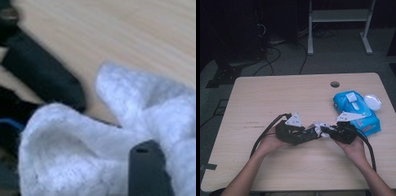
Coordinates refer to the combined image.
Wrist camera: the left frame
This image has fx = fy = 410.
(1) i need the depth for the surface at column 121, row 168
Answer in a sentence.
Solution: The depth of the surface at column 121, row 168 is 11.6 centimeters.
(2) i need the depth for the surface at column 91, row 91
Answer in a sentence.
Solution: The depth of the surface at column 91, row 91 is 26.2 centimeters.
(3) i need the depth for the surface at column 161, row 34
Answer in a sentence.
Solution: The depth of the surface at column 161, row 34 is 28.9 centimeters.
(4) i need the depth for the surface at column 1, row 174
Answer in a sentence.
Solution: The depth of the surface at column 1, row 174 is 14.6 centimeters.
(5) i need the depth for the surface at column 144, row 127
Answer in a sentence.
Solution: The depth of the surface at column 144, row 127 is 12.2 centimeters.
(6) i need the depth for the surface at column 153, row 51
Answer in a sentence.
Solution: The depth of the surface at column 153, row 51 is 27.7 centimeters.
